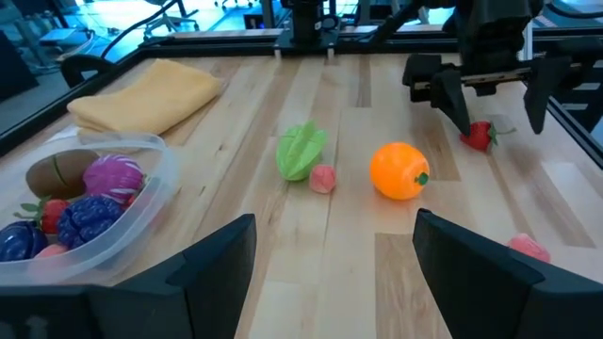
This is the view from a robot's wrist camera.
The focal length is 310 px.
- where's the striped purple produce relative to the fingertips? xyz in meters, axes x right, y down, z forward
= -0.191, -0.018, 0.180
